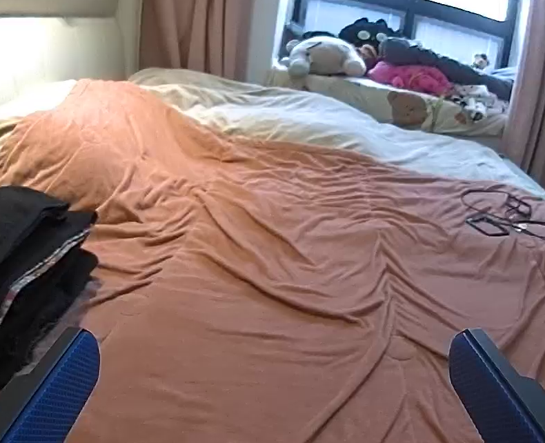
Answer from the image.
more distant: the spot at (153,184) or the spot at (166,139) - The spot at (166,139).
the spot at (96,90) z-depth - 102 centimeters.
camera depth of the spot at (48,91) - 94 centimeters.
viewer distance to the spot at (515,325) - 60 centimeters.
Distance (the spot at (337,211), the spot at (153,184)) - 39 centimeters.
